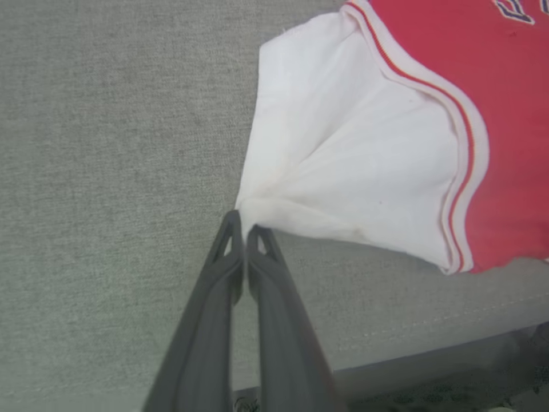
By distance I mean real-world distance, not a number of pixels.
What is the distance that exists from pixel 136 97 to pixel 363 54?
0.123 meters

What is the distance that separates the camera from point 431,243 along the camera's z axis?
149 millimetres

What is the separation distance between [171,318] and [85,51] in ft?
0.483

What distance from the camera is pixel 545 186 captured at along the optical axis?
160mm

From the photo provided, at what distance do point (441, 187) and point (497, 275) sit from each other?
0.063 m

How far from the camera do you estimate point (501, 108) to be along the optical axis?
0.155 meters

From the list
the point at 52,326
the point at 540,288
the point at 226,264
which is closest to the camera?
the point at 226,264

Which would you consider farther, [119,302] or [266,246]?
[119,302]

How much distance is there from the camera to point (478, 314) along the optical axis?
6.20 inches

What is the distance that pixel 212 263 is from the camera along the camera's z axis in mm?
80

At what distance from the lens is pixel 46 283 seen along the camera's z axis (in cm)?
12.2

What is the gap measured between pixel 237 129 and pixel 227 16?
0.070 m

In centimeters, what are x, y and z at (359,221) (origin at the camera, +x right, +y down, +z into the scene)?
(4.2, 0.7, 14.0)

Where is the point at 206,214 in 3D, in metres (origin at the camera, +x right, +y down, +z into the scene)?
(-0.033, 0.004, 0.135)

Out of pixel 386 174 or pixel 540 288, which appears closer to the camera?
pixel 386 174

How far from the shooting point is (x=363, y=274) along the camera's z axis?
147 millimetres

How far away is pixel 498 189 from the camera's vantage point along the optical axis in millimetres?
155

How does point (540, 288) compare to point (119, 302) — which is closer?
point (119, 302)

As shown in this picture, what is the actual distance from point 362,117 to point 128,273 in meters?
0.138

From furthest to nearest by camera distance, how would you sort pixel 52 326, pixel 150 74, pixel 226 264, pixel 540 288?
pixel 540 288 > pixel 150 74 > pixel 52 326 > pixel 226 264

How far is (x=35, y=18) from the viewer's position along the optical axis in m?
0.144

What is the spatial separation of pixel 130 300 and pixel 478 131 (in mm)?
194

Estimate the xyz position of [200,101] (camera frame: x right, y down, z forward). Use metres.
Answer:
(-0.038, -0.054, 0.142)
